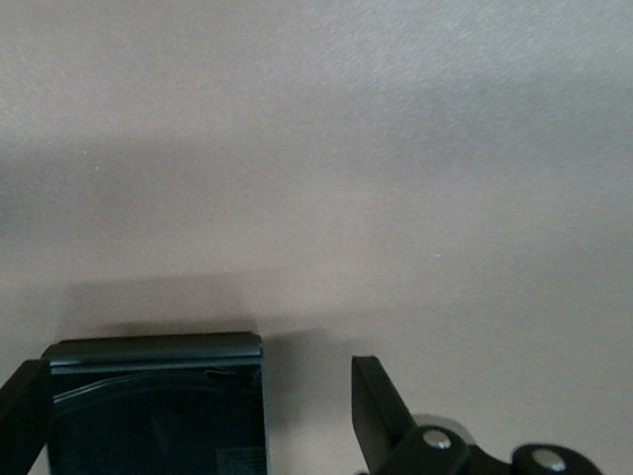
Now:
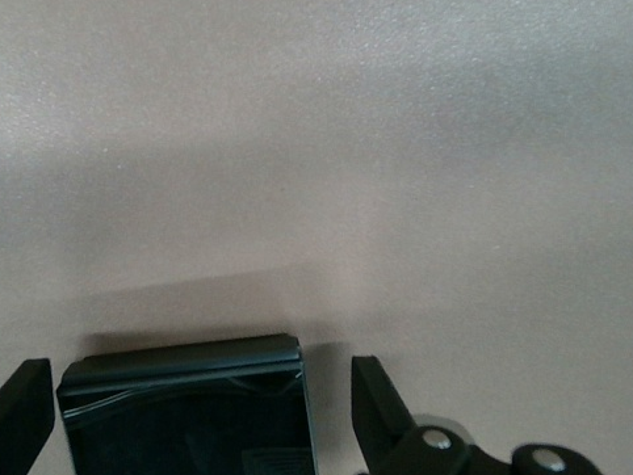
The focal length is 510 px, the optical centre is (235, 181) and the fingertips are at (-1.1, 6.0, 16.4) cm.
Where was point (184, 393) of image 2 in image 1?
[154, 387]
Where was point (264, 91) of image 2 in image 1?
[233, 104]
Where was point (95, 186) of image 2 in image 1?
[73, 185]
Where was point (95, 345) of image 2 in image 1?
[70, 332]
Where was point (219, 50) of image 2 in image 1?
[194, 65]
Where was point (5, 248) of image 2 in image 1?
out of view
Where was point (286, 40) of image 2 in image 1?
[256, 59]
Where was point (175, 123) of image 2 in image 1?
[150, 131]
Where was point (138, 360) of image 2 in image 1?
[113, 347]
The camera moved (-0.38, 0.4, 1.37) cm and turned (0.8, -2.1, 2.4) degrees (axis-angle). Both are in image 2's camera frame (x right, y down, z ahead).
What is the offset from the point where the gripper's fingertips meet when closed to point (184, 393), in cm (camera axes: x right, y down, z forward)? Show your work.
In image 1: (154, 387)
Lens distortion: small
With the camera's turn undone = (154, 387) rotated by (-0.8, 2.1, -2.4) degrees = (181, 397)
Shift in y = 397 - 393 = 4 px, too small to triangulate
Estimated depth ≈ 14.0 cm
Right of the camera = (x - centre x) * depth / focal length = (184 - 235) * 14.0 / 510 = -1.4 cm
Down from the camera = (y - centre y) * depth / focal length = (393 - 181) * 14.0 / 510 = 5.8 cm
From the fingertips = (right, down, depth) - fingertips = (-1.4, 5.8, 14.0) - (-1.1, 6.0, 16.4) = (-0.3, -0.2, -2.4) cm
If I closed now, would that point be between the fingertips? yes
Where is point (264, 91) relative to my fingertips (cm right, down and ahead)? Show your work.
In image 1: (233, 104)
Lens distortion: small
With the camera's turn undone = (233, 104) rotated by (-0.8, 2.1, -2.4) degrees = (249, 111)
Shift in y = 111 - 91 = 20 px
Pixels from centre = 111 - 181 = -70 px
Depth = (focal length * move down - pixels from centre * move ahead) / shift = (510 * 0.4 - (-70) * 1.37) / 20 = (204 - (-95.9)) / 20 = 299.9 / 20 = 15.0 cm
Right of the camera = (x - centre x) * depth / focal length = (264 - 235) * 15.0 / 510 = 0.9 cm
Down from the camera = (y - centre y) * depth / focal length = (91 - 181) * 15.0 / 510 = -2.6 cm
From the fingertips = (right, down, depth) - fingertips = (0.9, -2.6, 15.0) - (-1.1, 6.0, 16.4) = (2.0, -8.6, -1.4) cm
If I closed now, would that point be between the fingertips? no
